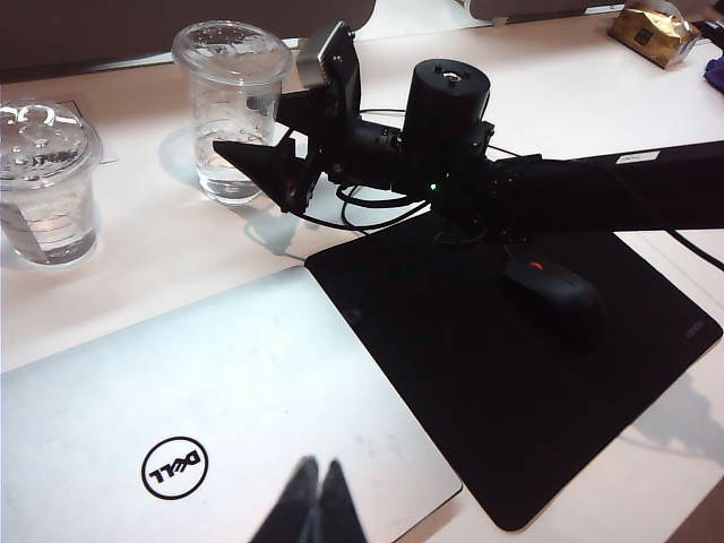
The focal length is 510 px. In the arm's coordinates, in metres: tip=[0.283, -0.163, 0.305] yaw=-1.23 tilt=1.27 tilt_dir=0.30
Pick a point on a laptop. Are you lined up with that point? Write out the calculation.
Laptop: pixel (170, 417)
Where the gripper would land if lowered vertically: below the picture
Error right in the picture ~ -0.088 m
Error up in the picture ~ 0.132 m
Picture right, in the arm's axes = (cos(yaw), sin(yaw)) = (cos(-1.23), sin(-1.23)) = (0.334, -0.942)
Picture up, in the arm's axes = (-sin(yaw), cos(yaw)) = (0.942, 0.334)
Move = error right * picture right + error up * picture up = -0.088 * (0.334, -0.942) + 0.132 * (0.942, 0.334) = (0.095, 0.127) m
New position = tip + move = (0.283, -0.163) + (0.095, 0.127) = (0.378, -0.036) m
Length of the move = sqrt(0.095**2 + 0.127**2) = 0.159 m
Lined up (within 0.02 m)? 0.159 >= 0.02, so no
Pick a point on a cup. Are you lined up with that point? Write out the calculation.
Cup: pixel (231, 108)
Where the gripper would land if lowered vertically: below the picture
Error right in the picture ~ -0.091 m
Error up in the picture ~ 0.354 m
Picture right, in the arm's axes = (cos(yaw), sin(yaw)) = (cos(-1.23), sin(-1.23)) = (0.334, -0.942)
Picture up, in the arm's axes = (-sin(yaw), cos(yaw)) = (0.942, 0.334)
Move = error right * picture right + error up * picture up = -0.091 * (0.334, -0.942) + 0.354 * (0.942, 0.334) = (0.303, 0.204) m
New position = tip + move = (0.283, -0.163) + (0.303, 0.204) = (0.586, 0.041) m
Length of the move = sqrt(0.303**2 + 0.204**2) = 0.365 m
Lined up (within 0.02 m)? 0.365 >= 0.02, so no
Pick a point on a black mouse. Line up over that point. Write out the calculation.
Black mouse: pixel (561, 300)
Where the gripper would land if lowered vertically: below the picture
Error right in the picture ~ 0.231 m
Error up in the picture ~ 0.286 m
Picture right, in the arm's axes = (cos(yaw), sin(yaw)) = (cos(-1.23), sin(-1.23)) = (0.334, -0.942)
Picture up, in the arm's axes = (-sin(yaw), cos(yaw)) = (0.942, 0.334)
Move = error right * picture right + error up * picture up = 0.231 * (0.334, -0.942) + 0.286 * (0.942, 0.334) = (0.347, -0.122) m
New position = tip + move = (0.283, -0.163) + (0.347, -0.122) = (0.630, -0.285) m
Length of the move = sqrt(0.347**2 + (-0.122)**2) = 0.368 m
Lined up already (within 0.02 m)? 0.368 >= 0.02, so no
